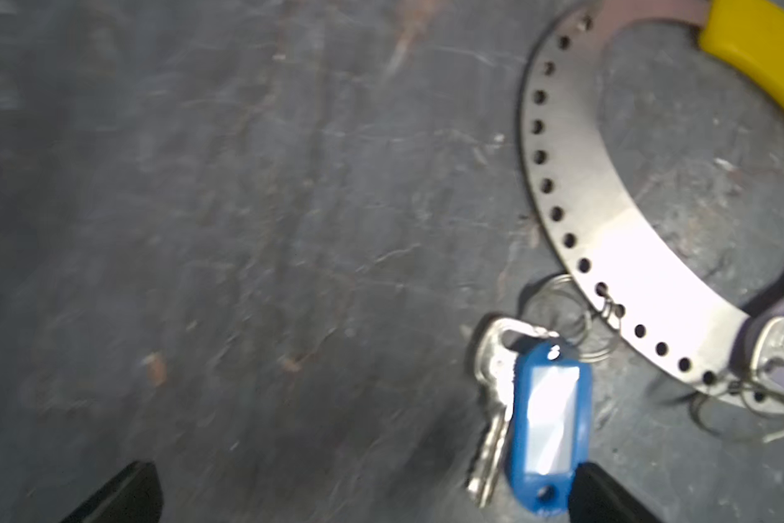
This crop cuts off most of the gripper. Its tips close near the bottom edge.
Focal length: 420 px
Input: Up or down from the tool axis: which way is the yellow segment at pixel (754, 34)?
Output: up
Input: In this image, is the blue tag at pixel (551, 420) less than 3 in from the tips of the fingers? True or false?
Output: true
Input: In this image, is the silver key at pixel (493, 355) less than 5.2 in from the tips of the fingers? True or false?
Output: true
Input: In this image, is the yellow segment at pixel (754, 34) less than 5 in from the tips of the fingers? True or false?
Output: false
